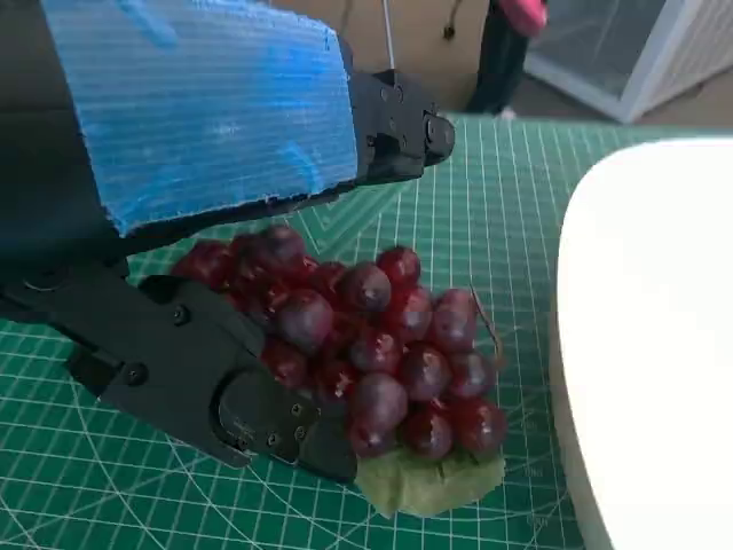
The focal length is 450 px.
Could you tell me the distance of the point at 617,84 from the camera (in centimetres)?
165.2

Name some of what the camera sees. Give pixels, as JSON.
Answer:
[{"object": "plate", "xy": [654, 322]}, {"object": "grapes", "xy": [378, 355]}]

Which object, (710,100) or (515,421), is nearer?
(515,421)

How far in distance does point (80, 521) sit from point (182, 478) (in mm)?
40

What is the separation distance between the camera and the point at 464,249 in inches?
9.52

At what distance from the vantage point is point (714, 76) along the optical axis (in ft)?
6.292

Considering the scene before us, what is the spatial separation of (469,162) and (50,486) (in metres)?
0.273

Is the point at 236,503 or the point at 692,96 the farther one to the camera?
the point at 692,96

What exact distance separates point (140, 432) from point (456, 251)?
0.175 meters

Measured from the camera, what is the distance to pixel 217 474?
0.618 ft

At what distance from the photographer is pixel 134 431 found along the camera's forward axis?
198 mm

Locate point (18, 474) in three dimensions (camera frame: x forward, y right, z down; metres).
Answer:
(0.185, -0.144, 0.082)

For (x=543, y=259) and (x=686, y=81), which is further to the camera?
(x=686, y=81)

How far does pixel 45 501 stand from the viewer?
0.179 m

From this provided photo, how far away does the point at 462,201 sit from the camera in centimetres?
26.4

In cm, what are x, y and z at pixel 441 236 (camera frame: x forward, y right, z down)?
(24.7, 4.2, -2.3)

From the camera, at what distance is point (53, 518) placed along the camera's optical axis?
17.6cm

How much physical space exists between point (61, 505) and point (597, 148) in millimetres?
350
